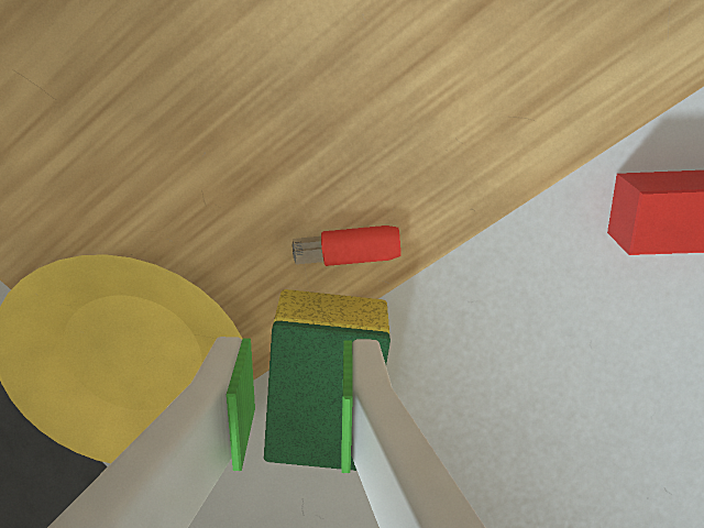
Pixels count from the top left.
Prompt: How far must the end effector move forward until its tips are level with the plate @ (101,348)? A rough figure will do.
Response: Estimated 7 inches.

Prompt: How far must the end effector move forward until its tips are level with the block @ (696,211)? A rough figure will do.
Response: Estimated 5 inches.

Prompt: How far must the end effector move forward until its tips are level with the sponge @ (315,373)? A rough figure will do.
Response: Estimated 5 inches.

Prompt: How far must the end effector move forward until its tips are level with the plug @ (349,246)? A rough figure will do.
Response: Estimated 6 inches.

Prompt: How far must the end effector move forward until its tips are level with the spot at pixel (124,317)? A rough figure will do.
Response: Estimated 7 inches.

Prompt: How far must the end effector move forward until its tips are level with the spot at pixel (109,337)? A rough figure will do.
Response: Estimated 7 inches.

